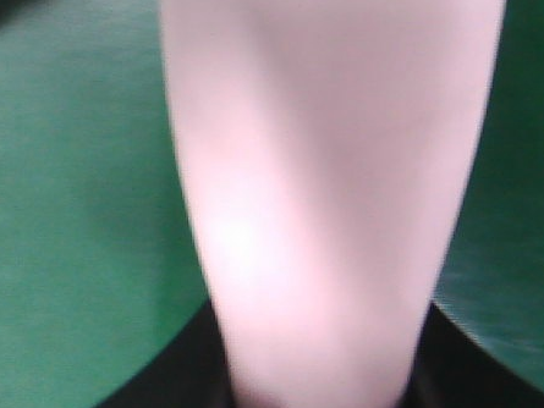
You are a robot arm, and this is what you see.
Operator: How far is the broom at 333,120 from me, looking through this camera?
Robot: ~0.073 metres
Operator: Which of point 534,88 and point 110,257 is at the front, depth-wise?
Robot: Point 534,88
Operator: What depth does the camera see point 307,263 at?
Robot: ~0.081 metres
